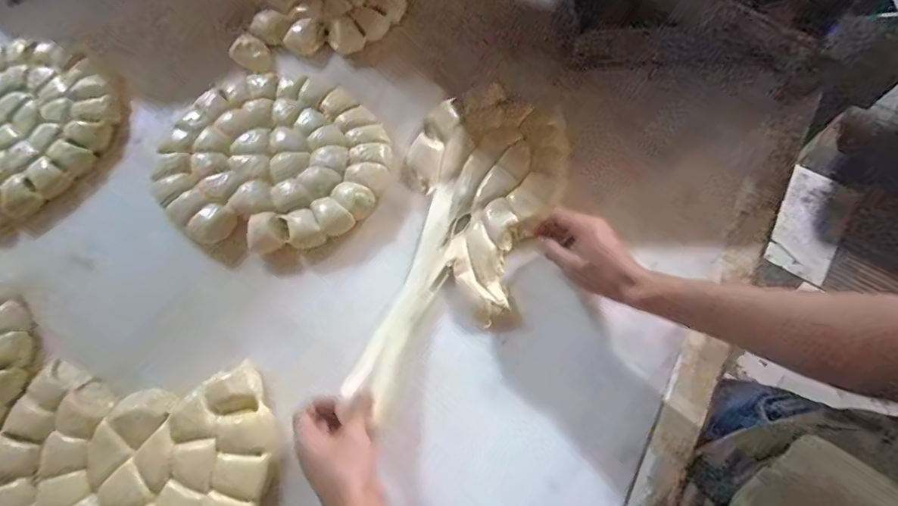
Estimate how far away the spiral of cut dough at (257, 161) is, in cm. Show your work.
Edge pixels: (155, 166), (393, 165)
Actual span ≈ 30.1 cm
Apparent span = √((393 − 155)² + (166 − 165)²) = 238 px
Focal length ≈ 460 px
Distance = focal length × actual span ÷ apparent span = 460 × 30.1 ÷ 238 = 58.2 cm
